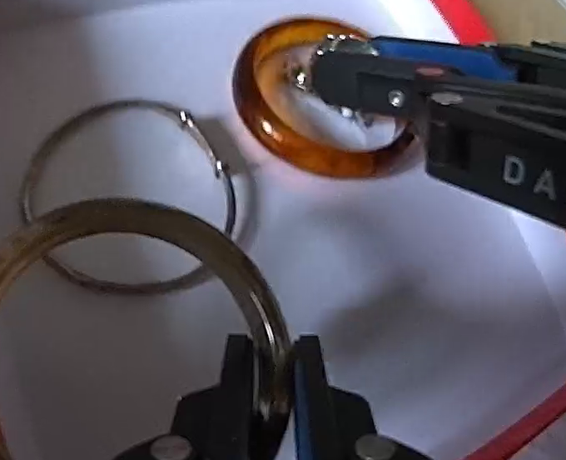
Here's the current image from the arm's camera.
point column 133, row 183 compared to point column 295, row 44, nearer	point column 133, row 183
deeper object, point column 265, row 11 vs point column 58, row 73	point column 265, row 11
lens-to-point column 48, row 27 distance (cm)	17
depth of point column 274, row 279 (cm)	16
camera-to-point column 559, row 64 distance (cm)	14
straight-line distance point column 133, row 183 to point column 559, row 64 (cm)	15
